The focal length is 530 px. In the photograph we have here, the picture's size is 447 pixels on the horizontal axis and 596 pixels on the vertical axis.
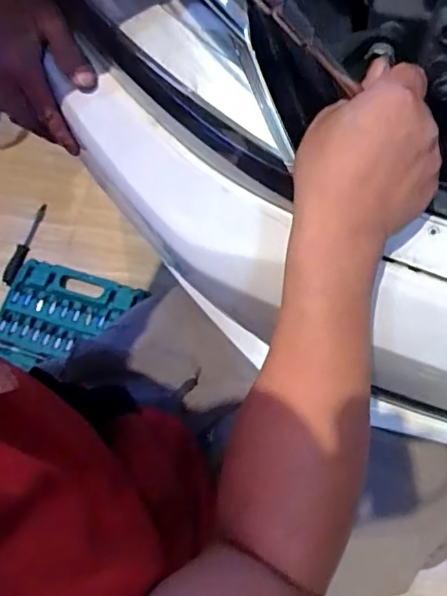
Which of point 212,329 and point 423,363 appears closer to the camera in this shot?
point 423,363

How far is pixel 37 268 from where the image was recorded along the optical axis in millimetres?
1015

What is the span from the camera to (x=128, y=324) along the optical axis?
2.413 feet

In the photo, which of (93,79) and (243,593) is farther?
(93,79)

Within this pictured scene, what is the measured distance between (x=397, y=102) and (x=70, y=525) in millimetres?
287

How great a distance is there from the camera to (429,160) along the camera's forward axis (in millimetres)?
296

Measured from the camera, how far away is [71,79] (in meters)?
0.46

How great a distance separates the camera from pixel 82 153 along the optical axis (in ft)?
1.70

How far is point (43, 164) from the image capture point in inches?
43.72

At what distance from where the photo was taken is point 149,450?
525 mm

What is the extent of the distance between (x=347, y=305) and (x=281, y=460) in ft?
0.33

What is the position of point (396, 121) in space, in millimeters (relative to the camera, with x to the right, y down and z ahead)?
(95, -97, 280)

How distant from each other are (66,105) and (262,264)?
22.7 cm

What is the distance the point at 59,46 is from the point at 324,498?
41.0 cm

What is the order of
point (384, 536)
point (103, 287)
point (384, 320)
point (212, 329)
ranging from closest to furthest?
point (384, 320), point (384, 536), point (212, 329), point (103, 287)

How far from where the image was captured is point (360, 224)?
0.29 meters

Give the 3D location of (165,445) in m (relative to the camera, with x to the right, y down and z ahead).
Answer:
(-0.059, 0.154, 0.558)

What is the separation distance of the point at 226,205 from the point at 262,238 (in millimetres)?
41

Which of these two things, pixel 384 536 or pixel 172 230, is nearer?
pixel 172 230

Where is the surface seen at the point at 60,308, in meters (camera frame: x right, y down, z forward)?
(-0.293, 0.019, 0.997)

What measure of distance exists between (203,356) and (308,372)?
41.8cm

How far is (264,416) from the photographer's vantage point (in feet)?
1.05

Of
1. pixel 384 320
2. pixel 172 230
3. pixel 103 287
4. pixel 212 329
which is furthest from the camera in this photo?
pixel 103 287
